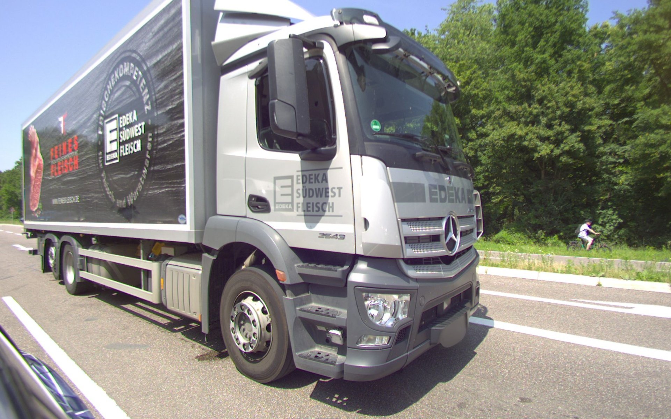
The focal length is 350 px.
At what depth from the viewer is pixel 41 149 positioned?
7.37 m

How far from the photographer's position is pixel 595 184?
22.1 meters

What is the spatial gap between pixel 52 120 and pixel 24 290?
332 cm

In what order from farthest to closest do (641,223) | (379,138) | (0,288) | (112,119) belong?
(641,223)
(0,288)
(112,119)
(379,138)

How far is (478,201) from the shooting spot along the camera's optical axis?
365 cm

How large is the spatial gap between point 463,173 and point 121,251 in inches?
207

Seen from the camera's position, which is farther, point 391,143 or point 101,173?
point 101,173

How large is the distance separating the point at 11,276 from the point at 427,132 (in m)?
10.8

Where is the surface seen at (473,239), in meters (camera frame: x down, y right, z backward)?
(0.28, 1.37, -3.33)

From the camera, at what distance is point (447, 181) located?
296 centimetres

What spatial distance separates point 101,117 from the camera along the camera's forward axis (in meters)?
5.03

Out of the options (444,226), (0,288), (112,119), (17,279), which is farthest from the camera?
(17,279)

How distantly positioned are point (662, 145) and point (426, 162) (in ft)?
66.8

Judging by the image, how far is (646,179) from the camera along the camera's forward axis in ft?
66.6

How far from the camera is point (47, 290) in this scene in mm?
6921

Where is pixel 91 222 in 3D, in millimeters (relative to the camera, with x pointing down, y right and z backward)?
(209, -3731, -5436)

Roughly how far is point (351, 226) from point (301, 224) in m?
0.43

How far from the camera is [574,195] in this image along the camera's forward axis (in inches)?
804

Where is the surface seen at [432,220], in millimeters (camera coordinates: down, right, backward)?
(92, 792, -2688)

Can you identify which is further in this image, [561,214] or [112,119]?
[561,214]

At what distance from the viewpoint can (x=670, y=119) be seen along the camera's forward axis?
15965 mm

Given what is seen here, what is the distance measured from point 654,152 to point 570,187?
3.88 meters

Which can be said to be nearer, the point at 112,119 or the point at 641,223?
the point at 112,119
